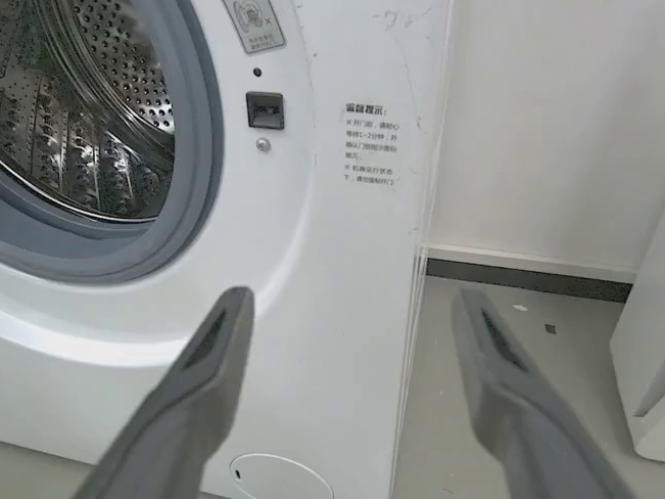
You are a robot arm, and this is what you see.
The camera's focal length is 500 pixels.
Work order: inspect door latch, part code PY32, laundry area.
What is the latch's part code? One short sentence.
The door latch's part code is PY32.
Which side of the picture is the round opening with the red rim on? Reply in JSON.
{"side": "left", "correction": "The rim of the round opening is grey, not red."}
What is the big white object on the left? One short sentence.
It is a front-loading washing machine.
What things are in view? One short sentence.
There is a white washing machine, two grey gripper fingers, a pale wall with a dark strip at its base, a grey floor and part of a white object on the right.
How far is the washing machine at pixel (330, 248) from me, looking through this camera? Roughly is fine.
331 mm
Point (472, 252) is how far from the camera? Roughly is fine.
920 mm
